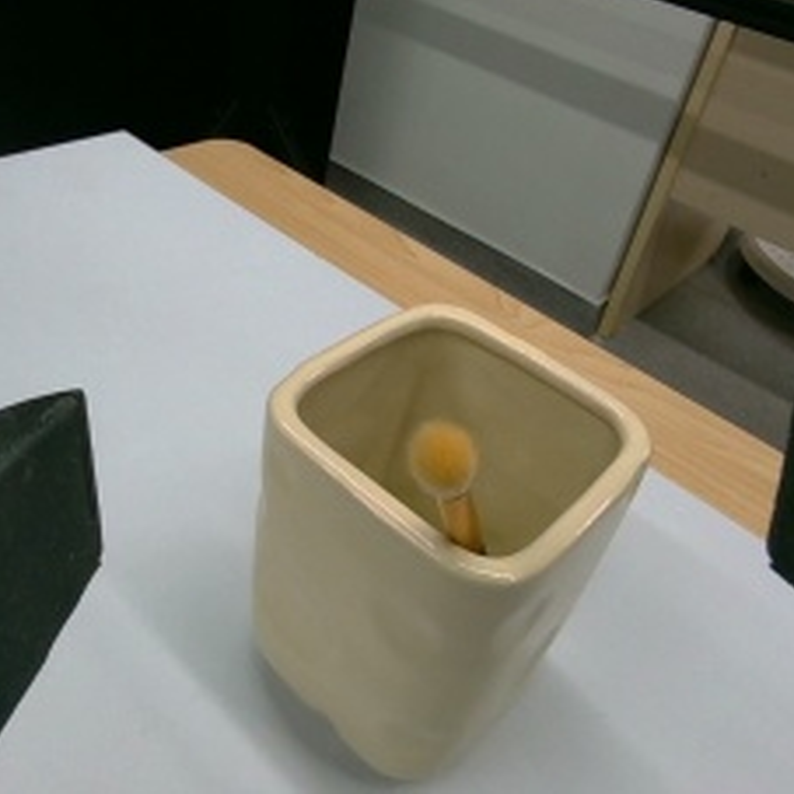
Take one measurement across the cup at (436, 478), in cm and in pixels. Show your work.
Actual size ≈ 12.3 cm
Opposite edges: (301, 698), (521, 341)
Apparent size = √((521 - 301)² + (698 - 341)²) = 419 px
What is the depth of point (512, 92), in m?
1.460
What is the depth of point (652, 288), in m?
1.625
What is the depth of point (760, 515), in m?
0.361
